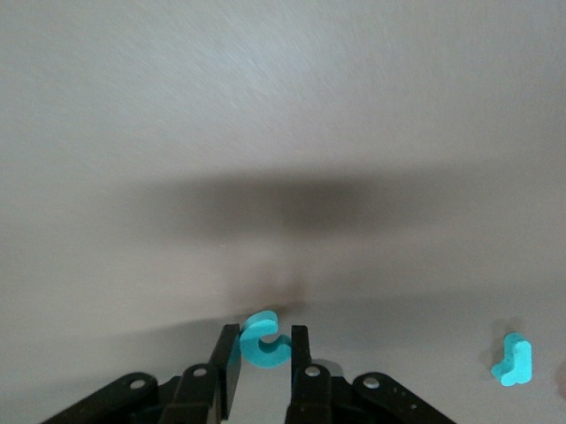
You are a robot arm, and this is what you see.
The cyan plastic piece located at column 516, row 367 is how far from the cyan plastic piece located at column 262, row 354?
12.9 cm
